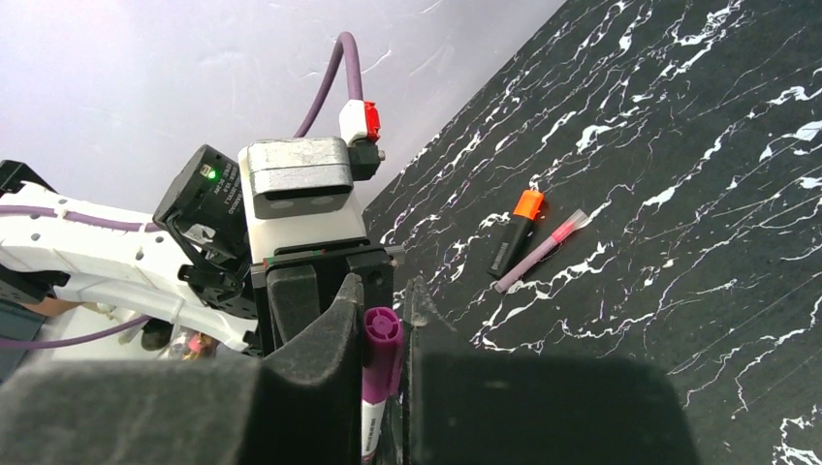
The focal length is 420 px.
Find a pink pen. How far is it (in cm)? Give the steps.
Location: (575, 222)
Edge pixels: (497, 291), (584, 213)
Span in pixels = √((584 − 497)² + (291 − 213)²) = 117 px
Actual span ≈ 11.9 cm
Distance from the camera = focal length × actual span ÷ span in pixels = 420 × 11.9 ÷ 117 = 42.7 cm
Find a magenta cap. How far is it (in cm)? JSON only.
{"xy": [384, 325], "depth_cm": 11.0}
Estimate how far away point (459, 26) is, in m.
0.661
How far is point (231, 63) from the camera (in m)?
0.609
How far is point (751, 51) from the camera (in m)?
0.390
